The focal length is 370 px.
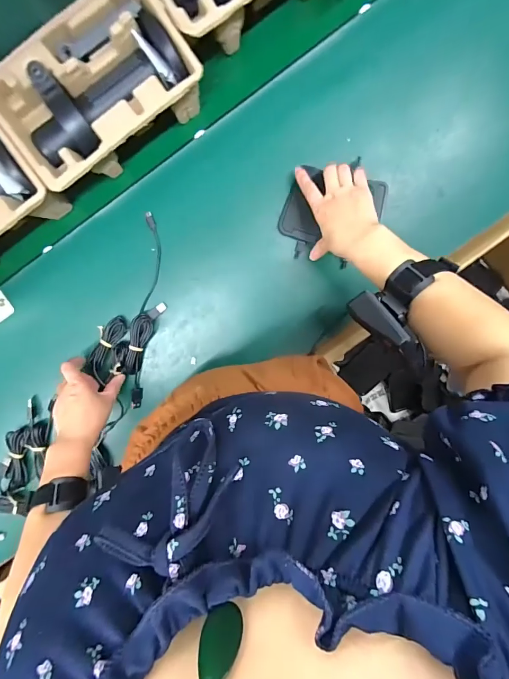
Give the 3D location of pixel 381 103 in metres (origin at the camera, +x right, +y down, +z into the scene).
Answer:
(0.180, -0.336, 0.524)

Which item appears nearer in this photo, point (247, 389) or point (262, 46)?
point (247, 389)

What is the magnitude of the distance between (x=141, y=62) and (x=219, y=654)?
1.832 ft

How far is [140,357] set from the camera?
0.553 m

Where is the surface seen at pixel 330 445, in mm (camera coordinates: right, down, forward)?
(43, 60, 214)

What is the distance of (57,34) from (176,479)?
19.77 inches

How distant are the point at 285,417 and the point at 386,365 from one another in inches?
22.20

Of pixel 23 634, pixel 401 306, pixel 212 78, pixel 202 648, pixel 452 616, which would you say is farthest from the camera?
pixel 212 78

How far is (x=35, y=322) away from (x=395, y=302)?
512 mm

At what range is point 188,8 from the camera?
0.413m

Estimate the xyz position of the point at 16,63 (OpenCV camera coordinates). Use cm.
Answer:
(-26.7, -31.0, 40.1)

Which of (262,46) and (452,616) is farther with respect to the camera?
(262,46)

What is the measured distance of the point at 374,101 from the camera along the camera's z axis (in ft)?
1.722

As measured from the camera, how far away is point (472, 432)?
201 millimetres

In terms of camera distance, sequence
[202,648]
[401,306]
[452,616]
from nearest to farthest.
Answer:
1. [452,616]
2. [202,648]
3. [401,306]

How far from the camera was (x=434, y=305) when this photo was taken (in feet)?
1.175

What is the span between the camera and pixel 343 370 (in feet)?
2.465

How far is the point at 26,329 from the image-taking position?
56.3 centimetres

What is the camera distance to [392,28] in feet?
1.659

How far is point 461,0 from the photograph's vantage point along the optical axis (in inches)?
19.53

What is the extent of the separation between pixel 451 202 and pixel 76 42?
0.533 meters

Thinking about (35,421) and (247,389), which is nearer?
(247,389)

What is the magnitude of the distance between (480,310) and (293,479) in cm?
25.2
